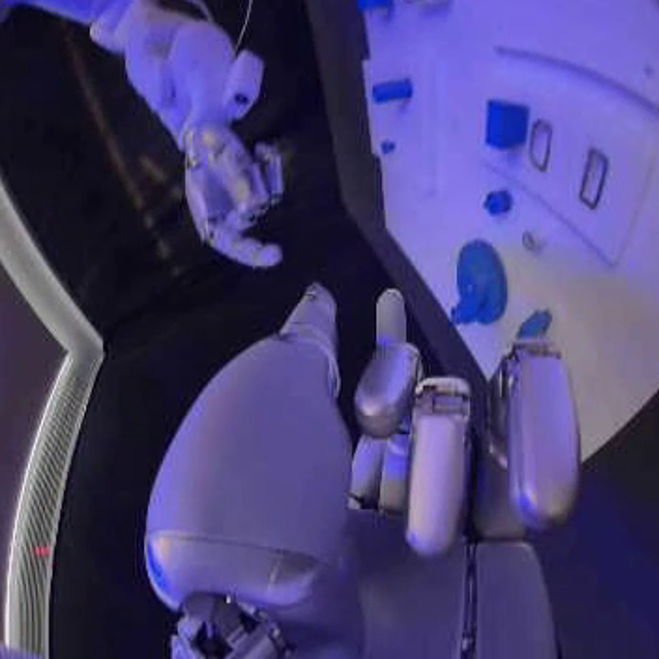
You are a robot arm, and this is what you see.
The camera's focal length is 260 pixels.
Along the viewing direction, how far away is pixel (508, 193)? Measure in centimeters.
15cm.
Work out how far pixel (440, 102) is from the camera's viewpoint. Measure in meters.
0.18m.
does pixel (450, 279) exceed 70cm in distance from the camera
No.
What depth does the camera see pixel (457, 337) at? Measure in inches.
12in.
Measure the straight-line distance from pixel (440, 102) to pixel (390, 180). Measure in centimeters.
19cm.
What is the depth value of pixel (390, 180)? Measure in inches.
15in.
